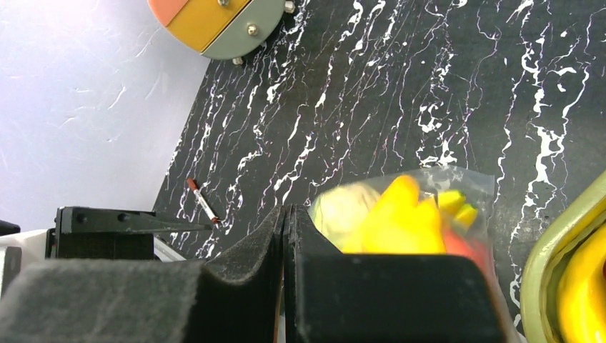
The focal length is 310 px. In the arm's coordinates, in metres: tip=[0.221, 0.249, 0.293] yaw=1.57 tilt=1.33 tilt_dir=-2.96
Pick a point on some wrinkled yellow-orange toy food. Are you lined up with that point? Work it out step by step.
Wrinkled yellow-orange toy food: at (398, 230)
Spot straight below the gripper: (396, 248)
Offset right in the image ≈ 0.003 m
Offset up in the image ≈ 0.016 m
Image right, in the arm's axes = (cos(yaw), sin(yaw)) = (cos(1.57), sin(1.57)) = (0.001, 1.000)
Image up, in the arm's axes = (-sin(yaw), cos(yaw)) = (-1.000, 0.001)
Move = offset right · image right + offset up · image up = 0.003 · (0.001, 1.000) + 0.016 · (-1.000, 0.001) = (-0.016, 0.003) m
Goal = tip + move = (0.221, 0.249) + (-0.016, 0.003) = (0.205, 0.252) m
Length of the move = √((-0.016)² + 0.003²) = 0.016 m
Lined up (within 0.02 m)? 0.016 < 0.02, so yes
